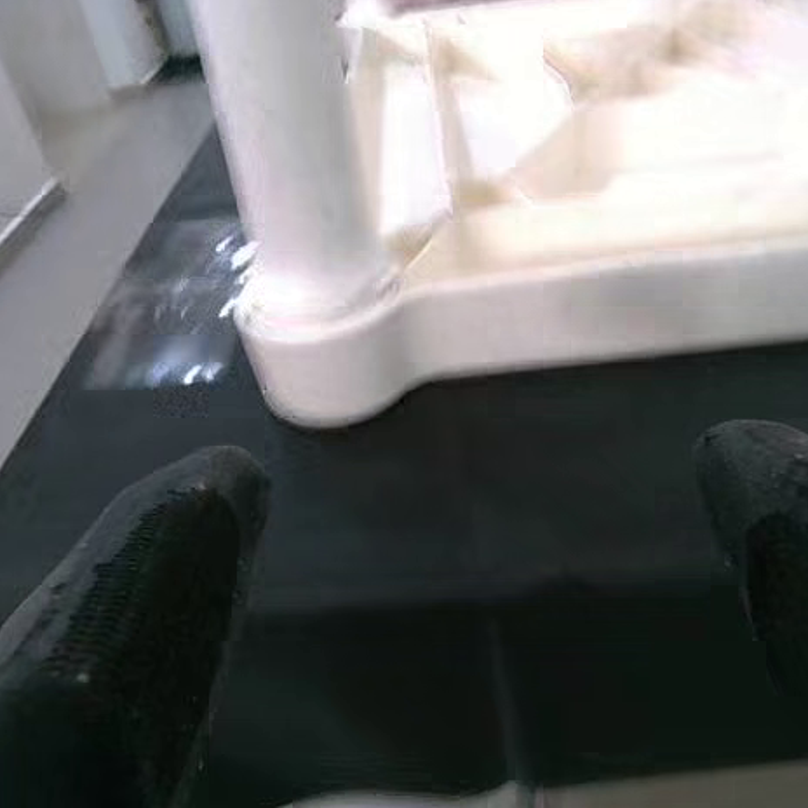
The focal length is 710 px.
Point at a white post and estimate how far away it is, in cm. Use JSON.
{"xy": [267, 32], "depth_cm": 16.8}
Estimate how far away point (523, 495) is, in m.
0.193
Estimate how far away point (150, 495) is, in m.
0.077
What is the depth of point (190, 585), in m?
0.072
